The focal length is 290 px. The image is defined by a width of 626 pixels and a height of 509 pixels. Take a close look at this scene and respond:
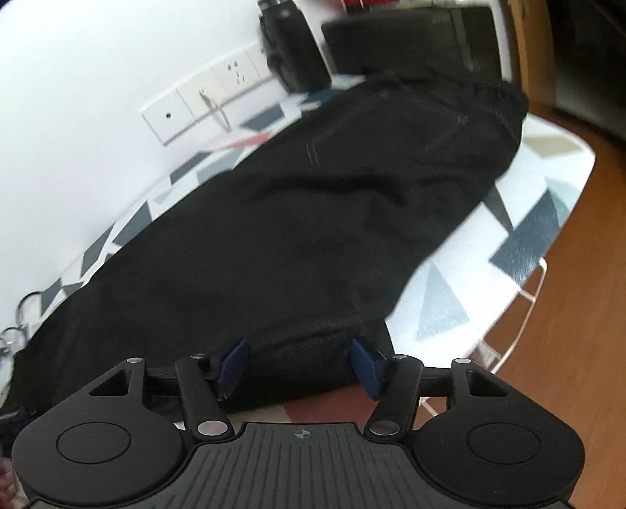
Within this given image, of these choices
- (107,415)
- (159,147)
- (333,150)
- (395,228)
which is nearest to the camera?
(107,415)

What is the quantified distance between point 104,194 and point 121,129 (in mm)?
140

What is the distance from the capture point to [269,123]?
19.39 inches

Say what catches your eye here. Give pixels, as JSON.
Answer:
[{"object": "brown floor", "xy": [587, 352]}]

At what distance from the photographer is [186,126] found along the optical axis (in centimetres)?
51.6

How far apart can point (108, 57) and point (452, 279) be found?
25.47 inches

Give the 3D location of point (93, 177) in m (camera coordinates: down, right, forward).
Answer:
(-0.191, -0.416, 0.463)

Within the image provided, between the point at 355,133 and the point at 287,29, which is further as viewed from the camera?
the point at 287,29

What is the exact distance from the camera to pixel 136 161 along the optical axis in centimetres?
50.0

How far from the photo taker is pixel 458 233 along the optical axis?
0.190 metres

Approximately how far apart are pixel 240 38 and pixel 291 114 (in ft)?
0.770

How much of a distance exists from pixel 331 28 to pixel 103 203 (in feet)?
2.026

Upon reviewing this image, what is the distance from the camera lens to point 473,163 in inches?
8.01

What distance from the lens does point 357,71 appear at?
1.709 feet

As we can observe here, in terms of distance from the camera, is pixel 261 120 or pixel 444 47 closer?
pixel 444 47

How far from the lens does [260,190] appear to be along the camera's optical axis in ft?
0.970

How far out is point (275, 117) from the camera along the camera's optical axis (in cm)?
50.3

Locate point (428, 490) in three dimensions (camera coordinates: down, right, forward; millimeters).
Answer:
(38, 23, 36)
